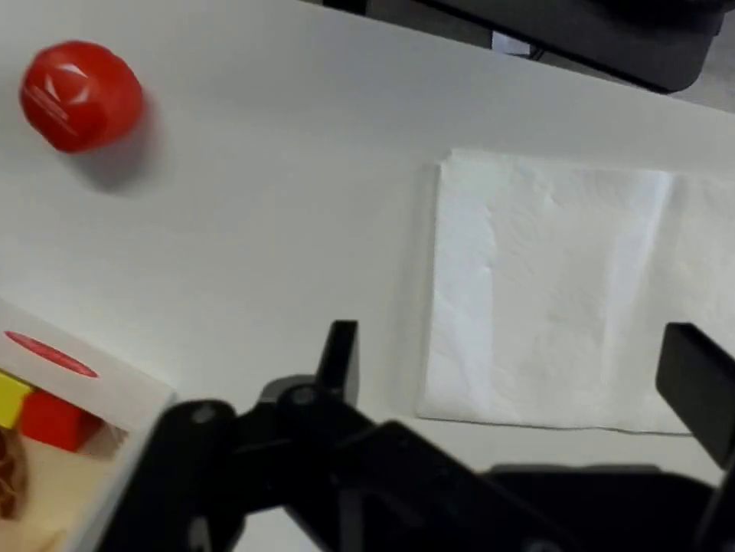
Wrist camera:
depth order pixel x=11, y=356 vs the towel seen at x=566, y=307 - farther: towel seen at x=566, y=307
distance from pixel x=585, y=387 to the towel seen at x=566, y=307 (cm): 6.1
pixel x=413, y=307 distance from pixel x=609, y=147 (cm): 16.7
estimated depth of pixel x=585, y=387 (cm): 38.6
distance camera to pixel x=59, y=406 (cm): 33.4
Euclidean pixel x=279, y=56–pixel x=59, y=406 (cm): 24.3
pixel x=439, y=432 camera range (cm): 38.8
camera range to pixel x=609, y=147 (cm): 36.1
